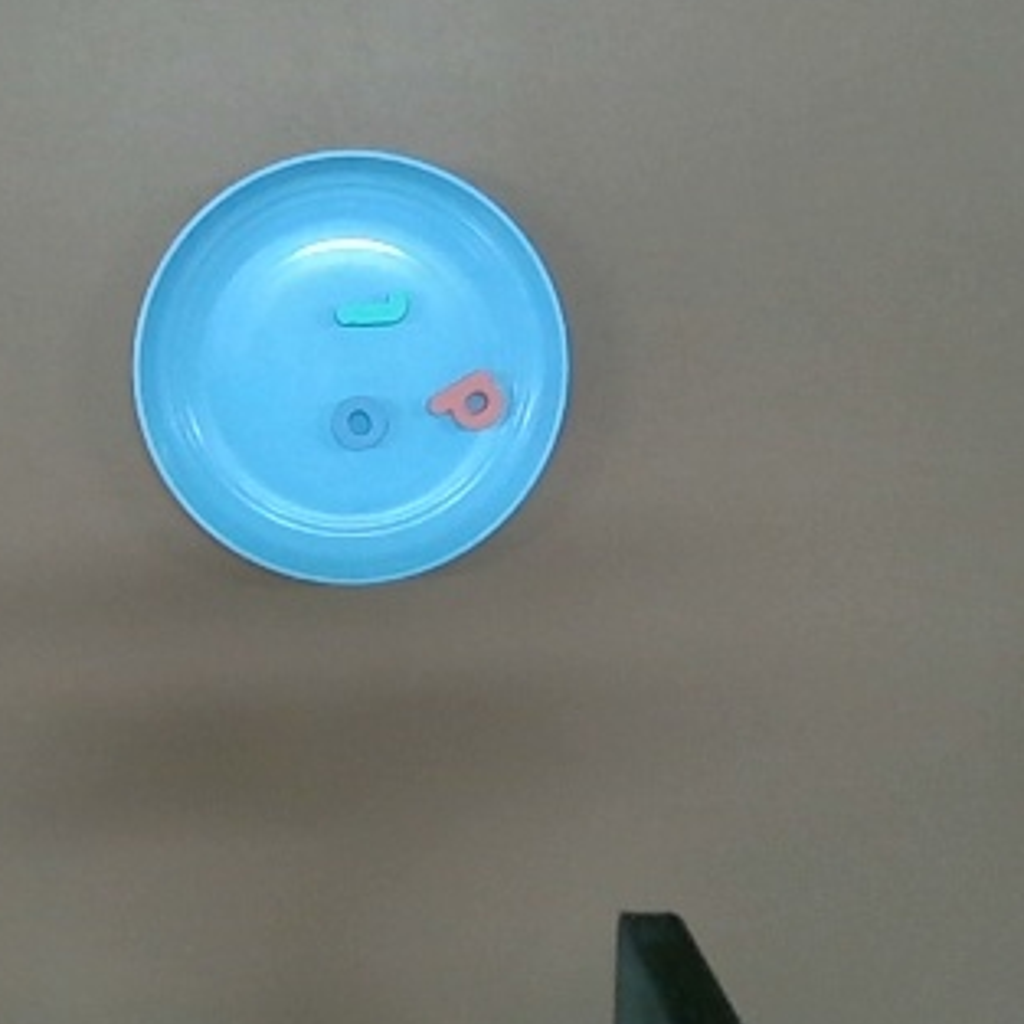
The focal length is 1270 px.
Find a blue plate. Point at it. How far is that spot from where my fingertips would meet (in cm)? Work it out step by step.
Where the fingertips would meet: pixel (247, 941), depth ≈ 16.4 cm
Blue plate: pixel (351, 335), depth ≈ 59.2 cm
Ahead = object depth − fingertip depth = 59.2 − 16.4 = 42.8 cm
Right of the fingertips ≈ 2.2 cm
Down from the fingertips ≈ -12.1 cm
Total distance = √(ahead² + right² + down²) = √(42.8² + 2.2² + (-12.1)²) = 44.5 cm
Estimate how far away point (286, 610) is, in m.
0.619
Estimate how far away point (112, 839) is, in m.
0.636
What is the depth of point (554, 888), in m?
0.645
